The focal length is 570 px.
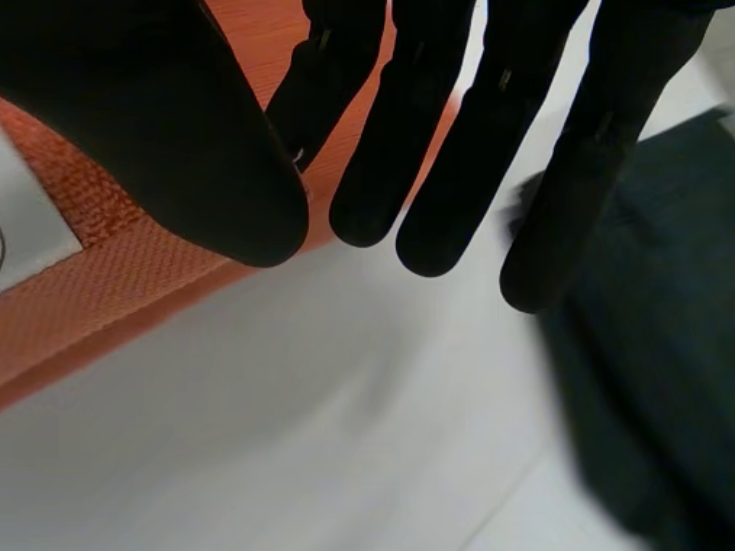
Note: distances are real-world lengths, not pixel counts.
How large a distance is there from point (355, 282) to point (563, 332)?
0.109 m

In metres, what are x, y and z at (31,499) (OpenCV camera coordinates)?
(-0.110, 0.073, 0.181)

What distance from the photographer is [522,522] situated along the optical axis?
24.8cm

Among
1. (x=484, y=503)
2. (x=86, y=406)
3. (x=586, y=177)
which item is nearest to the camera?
(x=586, y=177)

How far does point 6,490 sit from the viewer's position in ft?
0.587

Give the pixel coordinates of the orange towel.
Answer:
(115, 297)

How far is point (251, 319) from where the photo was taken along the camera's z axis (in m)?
0.218

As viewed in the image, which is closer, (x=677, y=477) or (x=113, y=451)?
(x=113, y=451)

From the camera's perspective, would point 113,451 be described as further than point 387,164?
Yes

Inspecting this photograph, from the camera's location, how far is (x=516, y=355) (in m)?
0.262

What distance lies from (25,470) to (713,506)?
0.283 metres

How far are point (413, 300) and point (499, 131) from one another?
0.126 m

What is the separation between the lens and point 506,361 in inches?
10.22

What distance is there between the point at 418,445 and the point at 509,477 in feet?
0.156

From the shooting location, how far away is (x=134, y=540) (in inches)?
7.48

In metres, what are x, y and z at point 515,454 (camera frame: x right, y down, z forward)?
(0.066, 0.080, 0.252)

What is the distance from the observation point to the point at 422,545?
0.753 ft

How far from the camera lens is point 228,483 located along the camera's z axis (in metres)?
0.205
